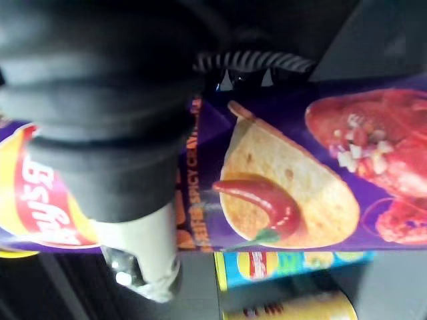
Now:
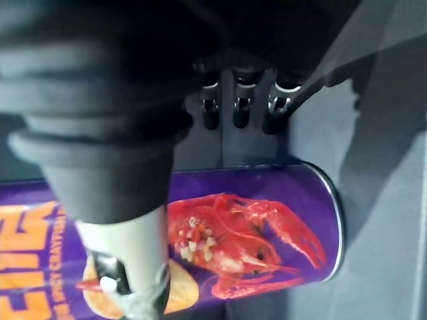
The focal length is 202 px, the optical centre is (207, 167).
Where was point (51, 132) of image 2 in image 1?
on the gripper
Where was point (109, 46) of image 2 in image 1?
on the gripper
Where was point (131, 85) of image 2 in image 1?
on the gripper
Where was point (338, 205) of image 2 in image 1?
out of view
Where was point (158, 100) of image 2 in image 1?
on the gripper
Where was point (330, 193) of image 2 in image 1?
out of view
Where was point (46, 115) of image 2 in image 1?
on the gripper
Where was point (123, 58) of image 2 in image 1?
on the gripper
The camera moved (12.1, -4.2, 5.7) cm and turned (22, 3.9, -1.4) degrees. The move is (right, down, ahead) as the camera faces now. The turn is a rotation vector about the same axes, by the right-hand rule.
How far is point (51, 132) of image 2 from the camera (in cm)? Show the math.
Match in image 1: it moves with the camera, so can't triangulate
Estimated depth ≈ 4.6 cm
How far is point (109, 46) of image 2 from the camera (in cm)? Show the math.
Match in image 1: it moves with the camera, so can't triangulate
Estimated depth ≈ 3.8 cm
